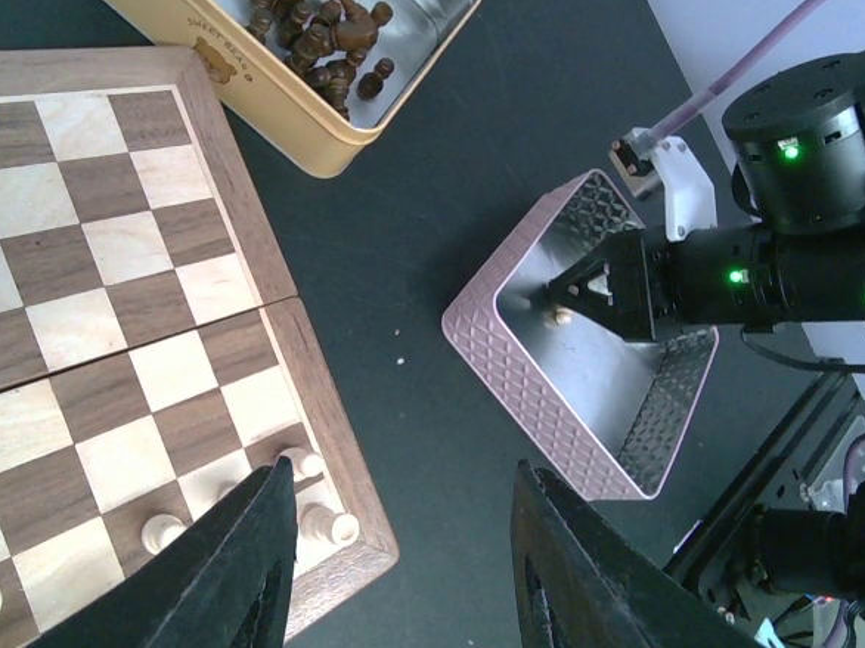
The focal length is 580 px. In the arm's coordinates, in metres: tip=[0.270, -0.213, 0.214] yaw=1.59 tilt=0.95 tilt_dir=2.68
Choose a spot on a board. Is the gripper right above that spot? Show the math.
Board: at (76, 309)
Going straight down, the gripper lands at: (172, 505)
Gap right in the picture ≈ -0.050 m
Gap up in the picture ≈ 0.076 m
Picture right, in the arm's axes = (cos(yaw), sin(yaw)) = (cos(1.59), sin(1.59)) = (-0.019, 1.000)
Picture up, in the arm's axes = (-sin(yaw), cos(yaw)) = (-1.000, -0.019)
Move = gap right * picture right + gap up * picture up = -0.050 * (-0.019, 1.000) + 0.076 * (-1.000, -0.019) = (-0.075, -0.051) m
Goal = tip + move = (0.270, -0.213) + (-0.075, -0.051) = (0.195, -0.264) m
Distance to move = sqrt((-0.075)^2 + (-0.051)^2) = 0.091 m
Lined up (within 0.02 m)? 0.091 >= 0.02, so no
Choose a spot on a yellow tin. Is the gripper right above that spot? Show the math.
Yellow tin: at (231, 80)
Going straight down, the gripper lands at: (172, 505)
Gap right in the picture ≈ -0.001 m
Gap up in the picture ≈ 0.215 m
Picture right, in the arm's axes = (cos(yaw), sin(yaw)) = (cos(1.59), sin(1.59)) = (-0.019, 1.000)
Picture up, in the arm's axes = (-sin(yaw), cos(yaw)) = (-1.000, -0.019)
Move = gap right * picture right + gap up * picture up = -0.001 * (-0.019, 1.000) + 0.215 * (-1.000, -0.019) = (-0.215, -0.005) m
Goal = tip + move = (0.270, -0.213) + (-0.215, -0.005) = (0.055, -0.218) m
Distance to move = sqrt((-0.215)^2 + (-0.005)^2) = 0.215 m
Lined up (within 0.02 m)? 0.215 >= 0.02, so no
